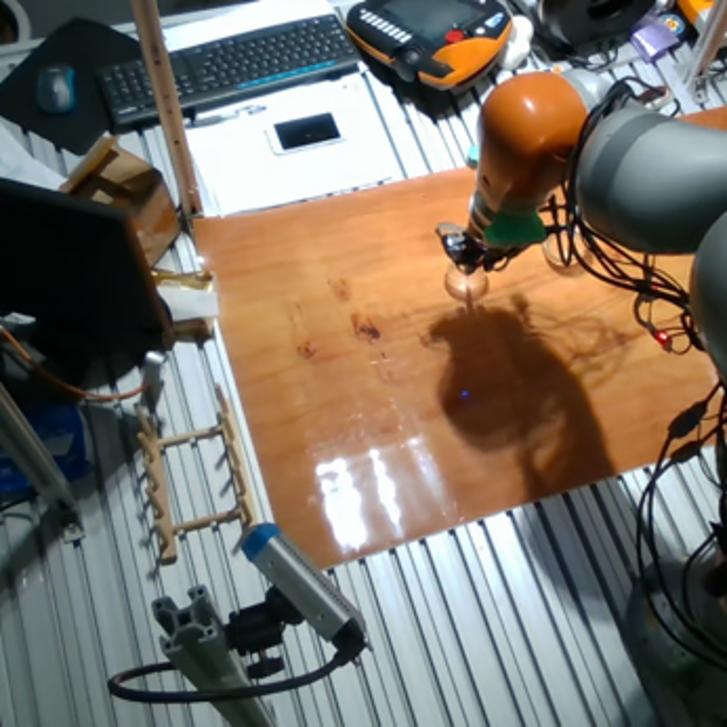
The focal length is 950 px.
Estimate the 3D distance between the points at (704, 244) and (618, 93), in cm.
33.3
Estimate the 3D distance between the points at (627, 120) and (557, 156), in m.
0.128
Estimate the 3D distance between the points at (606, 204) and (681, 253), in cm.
8.7
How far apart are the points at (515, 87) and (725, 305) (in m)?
0.396
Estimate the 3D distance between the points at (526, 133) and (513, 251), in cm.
38.0
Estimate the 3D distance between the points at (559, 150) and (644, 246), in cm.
17.9
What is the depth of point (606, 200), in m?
0.917
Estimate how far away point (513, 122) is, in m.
1.023
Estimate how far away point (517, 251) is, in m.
1.386
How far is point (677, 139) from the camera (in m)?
0.888
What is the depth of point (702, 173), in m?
0.868
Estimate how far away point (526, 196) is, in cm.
112.9
